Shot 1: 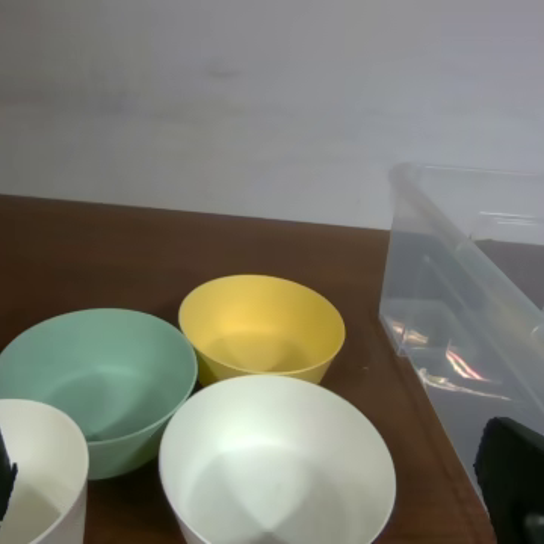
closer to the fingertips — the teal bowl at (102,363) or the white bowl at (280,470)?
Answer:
the white bowl
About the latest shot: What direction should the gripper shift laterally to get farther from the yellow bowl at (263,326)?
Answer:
left
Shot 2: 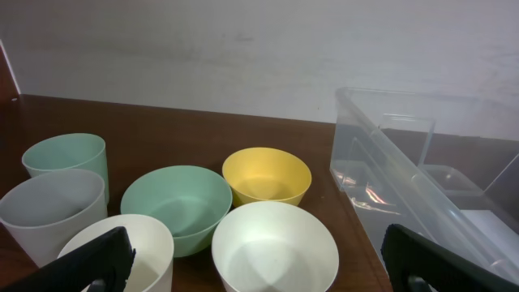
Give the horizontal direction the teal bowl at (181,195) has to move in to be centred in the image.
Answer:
right
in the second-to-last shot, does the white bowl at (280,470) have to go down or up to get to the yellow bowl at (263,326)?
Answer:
up
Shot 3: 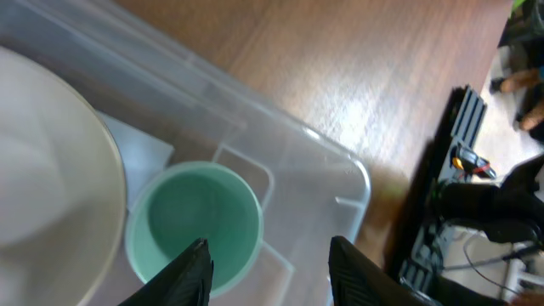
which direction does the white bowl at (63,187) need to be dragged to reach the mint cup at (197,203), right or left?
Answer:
right
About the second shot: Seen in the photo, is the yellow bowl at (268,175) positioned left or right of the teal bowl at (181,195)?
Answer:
right
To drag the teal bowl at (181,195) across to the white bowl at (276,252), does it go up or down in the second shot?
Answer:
down
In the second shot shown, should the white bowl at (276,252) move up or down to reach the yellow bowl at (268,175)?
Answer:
up
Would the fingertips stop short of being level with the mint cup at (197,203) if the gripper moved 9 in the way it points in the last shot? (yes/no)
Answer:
no
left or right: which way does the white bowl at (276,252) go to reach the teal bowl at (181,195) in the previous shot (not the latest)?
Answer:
left
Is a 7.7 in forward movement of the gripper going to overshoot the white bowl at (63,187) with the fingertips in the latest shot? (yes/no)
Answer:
yes
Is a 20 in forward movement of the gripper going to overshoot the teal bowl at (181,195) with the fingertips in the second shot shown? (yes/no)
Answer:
yes
